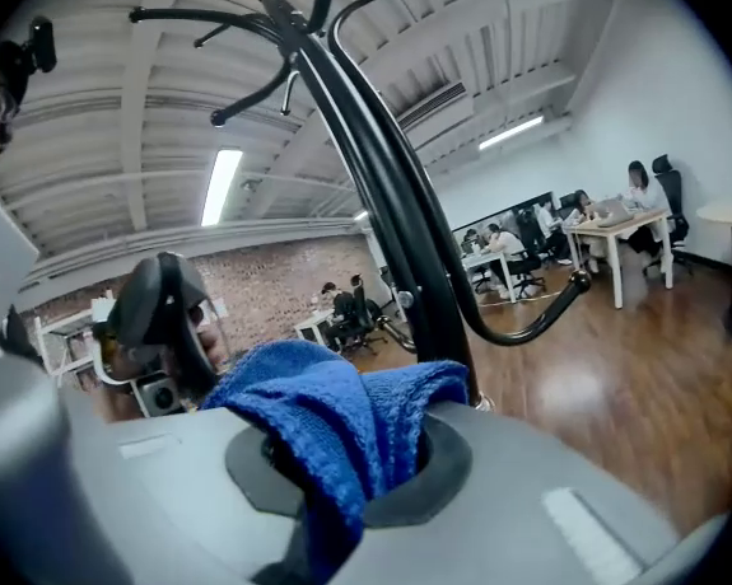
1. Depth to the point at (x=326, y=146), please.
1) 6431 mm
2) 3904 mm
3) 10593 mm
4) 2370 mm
4)
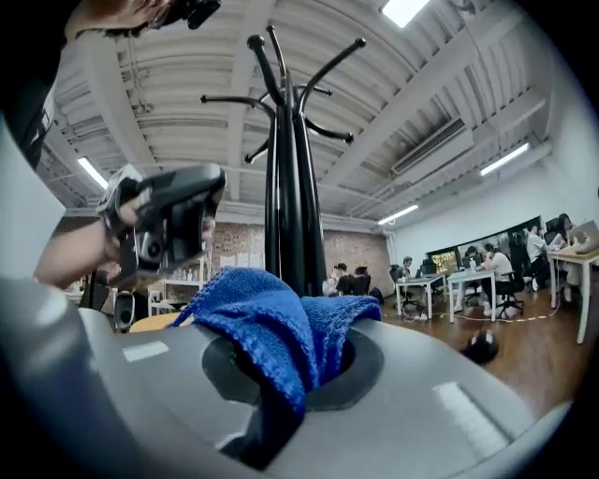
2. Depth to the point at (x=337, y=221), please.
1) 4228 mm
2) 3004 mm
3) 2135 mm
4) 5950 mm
1)
